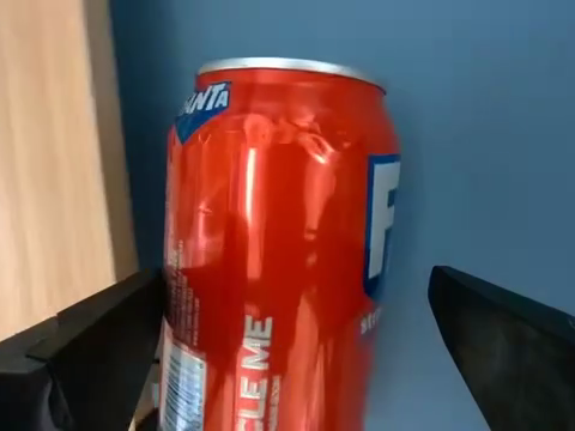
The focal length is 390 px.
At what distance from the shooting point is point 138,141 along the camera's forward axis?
145 millimetres

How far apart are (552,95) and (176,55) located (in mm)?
119

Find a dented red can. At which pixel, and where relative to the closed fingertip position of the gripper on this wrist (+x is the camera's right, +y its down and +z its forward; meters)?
[278,228], offset (-0.005, -0.018, -0.032)

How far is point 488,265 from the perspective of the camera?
0.12m

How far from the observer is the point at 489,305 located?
0.09 m

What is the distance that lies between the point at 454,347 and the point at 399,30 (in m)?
0.09

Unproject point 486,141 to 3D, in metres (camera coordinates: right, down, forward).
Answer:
(0.059, -0.022, 0.118)

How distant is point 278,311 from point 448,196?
0.07m

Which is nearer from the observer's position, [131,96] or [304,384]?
[304,384]

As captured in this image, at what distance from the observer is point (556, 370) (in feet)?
0.23

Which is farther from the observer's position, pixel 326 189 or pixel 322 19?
pixel 322 19

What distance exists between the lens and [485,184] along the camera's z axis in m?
0.12

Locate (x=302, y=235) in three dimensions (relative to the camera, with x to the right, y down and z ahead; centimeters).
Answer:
(0.3, 0.4, 7.8)

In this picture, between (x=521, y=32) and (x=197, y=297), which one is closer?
(x=197, y=297)

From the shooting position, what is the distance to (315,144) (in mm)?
77

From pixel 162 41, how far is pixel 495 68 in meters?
0.11

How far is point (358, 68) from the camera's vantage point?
0.12 metres

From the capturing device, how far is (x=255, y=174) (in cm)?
7.6
